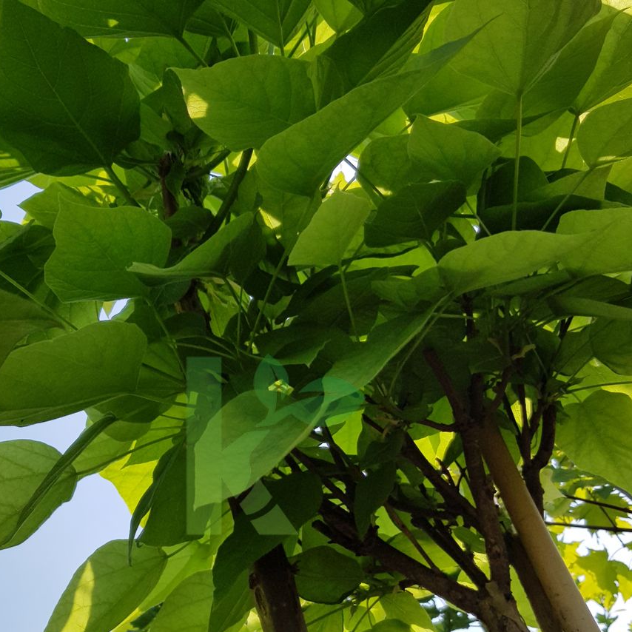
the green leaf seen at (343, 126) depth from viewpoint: 893 mm
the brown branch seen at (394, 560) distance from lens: 1131 mm
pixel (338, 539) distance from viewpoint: 1156 mm
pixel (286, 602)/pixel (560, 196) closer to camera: Pixel (560, 196)
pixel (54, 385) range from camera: 899 mm
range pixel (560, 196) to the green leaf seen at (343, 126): 185 mm
